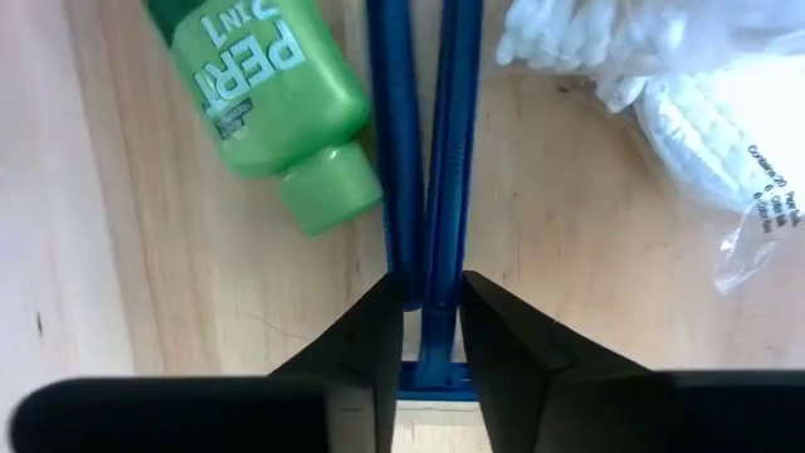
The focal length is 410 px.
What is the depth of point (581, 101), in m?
0.110
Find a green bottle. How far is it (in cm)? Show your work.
Position in the image: (267, 73)
Edges: (210, 128), (344, 60)
Size in the image = √((344 - 210)² + (128 - 60)²) = 150 px
Actual size ≈ 3.3 cm
Distance = focal length × actual size / size in the image = 410 × 3.3 / 150 = 9.0 cm
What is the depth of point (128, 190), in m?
0.116
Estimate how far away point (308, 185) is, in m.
0.095
